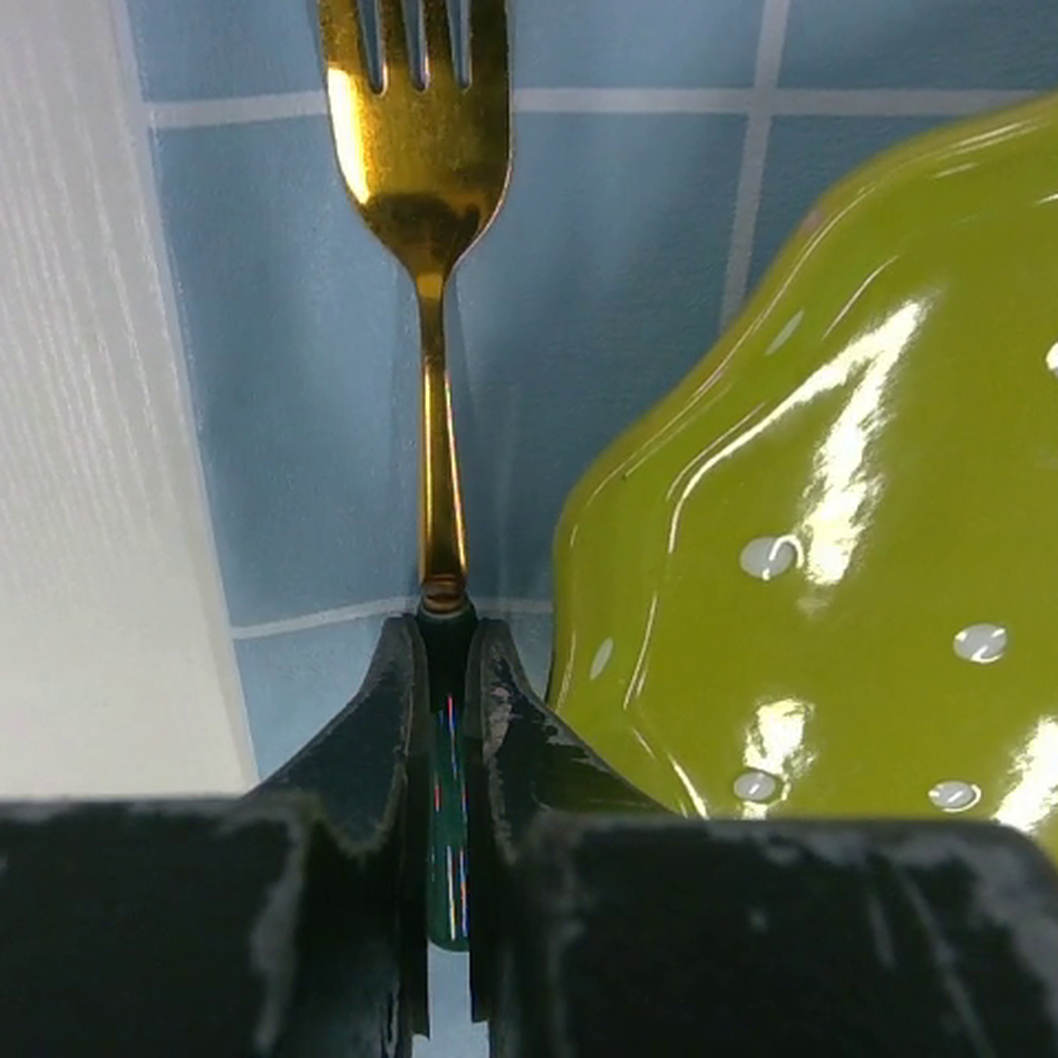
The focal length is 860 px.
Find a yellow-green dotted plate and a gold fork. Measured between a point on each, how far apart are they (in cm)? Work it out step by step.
Yellow-green dotted plate: pixel (856, 578), depth ≈ 13.1 cm
Gold fork: pixel (419, 137), depth ≈ 11.0 cm
Offset in the image plane ≈ 8.8 cm
Depth offset = 13.1 - 11.0 = 2.1 cm
Distance = sqrt(offset in the image plane^2 + depth offset^2) = sqrt(8.8^2 + 2.1^2) = 9.0 cm
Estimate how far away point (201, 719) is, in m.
0.18
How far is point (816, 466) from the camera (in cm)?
12.2
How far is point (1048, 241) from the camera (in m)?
0.10
